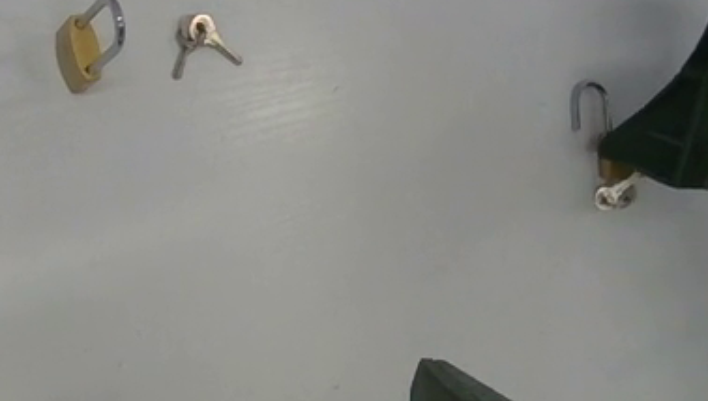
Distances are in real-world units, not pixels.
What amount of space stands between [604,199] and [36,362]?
38.5 cm

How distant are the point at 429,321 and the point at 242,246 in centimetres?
13.0

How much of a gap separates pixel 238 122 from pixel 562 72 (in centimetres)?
24.0

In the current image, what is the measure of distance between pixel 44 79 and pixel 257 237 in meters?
0.133

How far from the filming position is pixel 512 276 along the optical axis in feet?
1.719

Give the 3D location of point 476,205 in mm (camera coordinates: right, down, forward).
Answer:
(72, 4, 512)

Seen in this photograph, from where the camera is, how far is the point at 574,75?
1.865 feet

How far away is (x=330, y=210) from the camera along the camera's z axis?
17.80 inches

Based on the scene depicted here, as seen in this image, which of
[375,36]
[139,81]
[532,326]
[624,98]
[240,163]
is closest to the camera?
[139,81]

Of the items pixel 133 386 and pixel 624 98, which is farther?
pixel 624 98

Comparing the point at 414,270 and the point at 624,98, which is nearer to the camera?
the point at 414,270

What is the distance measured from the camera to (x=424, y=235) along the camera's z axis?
1.601 ft

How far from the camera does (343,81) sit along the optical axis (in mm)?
465

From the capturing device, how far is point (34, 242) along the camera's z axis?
358 mm

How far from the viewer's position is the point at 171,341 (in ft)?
1.286

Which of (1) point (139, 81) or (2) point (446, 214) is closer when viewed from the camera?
(1) point (139, 81)

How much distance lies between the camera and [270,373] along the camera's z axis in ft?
1.386

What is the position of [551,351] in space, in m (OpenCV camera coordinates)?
(0.124, 0.097, 0.538)

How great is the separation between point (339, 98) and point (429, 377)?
1.092 ft

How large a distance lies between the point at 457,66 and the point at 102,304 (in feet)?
0.854

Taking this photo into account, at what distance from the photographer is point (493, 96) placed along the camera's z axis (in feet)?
1.730

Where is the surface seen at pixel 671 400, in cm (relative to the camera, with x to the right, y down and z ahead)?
(22.0, 14.1, 59.9)

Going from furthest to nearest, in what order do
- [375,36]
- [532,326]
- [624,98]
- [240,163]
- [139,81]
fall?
[624,98]
[532,326]
[375,36]
[240,163]
[139,81]
